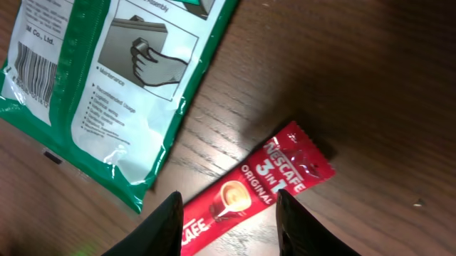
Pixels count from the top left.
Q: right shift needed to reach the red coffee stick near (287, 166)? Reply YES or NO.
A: YES
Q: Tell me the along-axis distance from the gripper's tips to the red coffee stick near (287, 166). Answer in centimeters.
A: 2.9 cm
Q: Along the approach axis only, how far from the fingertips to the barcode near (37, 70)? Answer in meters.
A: 0.077 m
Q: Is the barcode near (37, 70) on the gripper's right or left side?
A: Left
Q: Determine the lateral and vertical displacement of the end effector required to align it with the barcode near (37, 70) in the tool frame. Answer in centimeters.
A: Left 12.2 cm / up 4.3 cm
